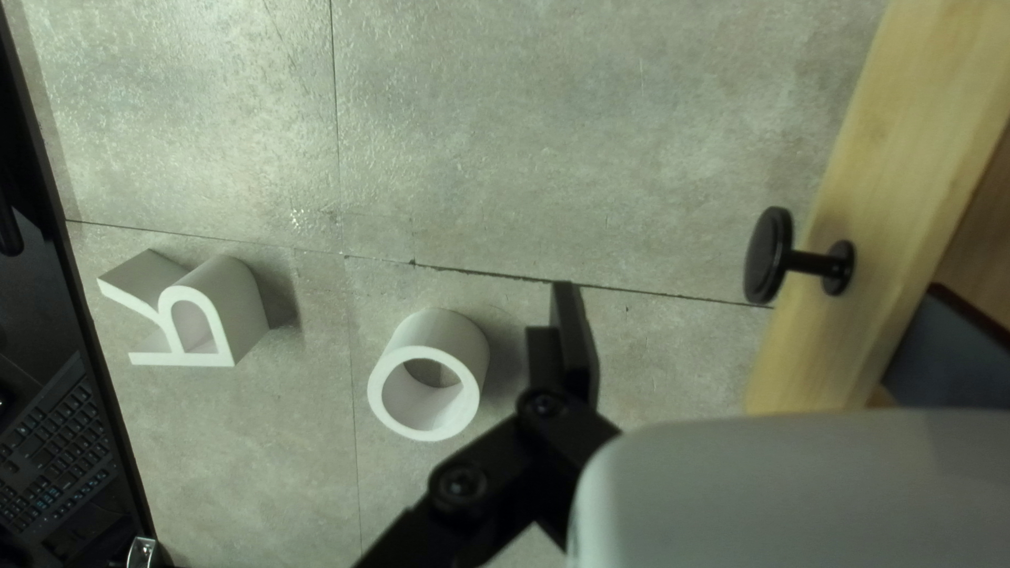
To grasp the hollow white cylinder, what opening width is needed? Reply in plain English. Answer: That'd be about 5.7 cm.
Can you tell how far the keyboard is from the camera? Reply in plain English. Answer: 68.1 cm, roughly.
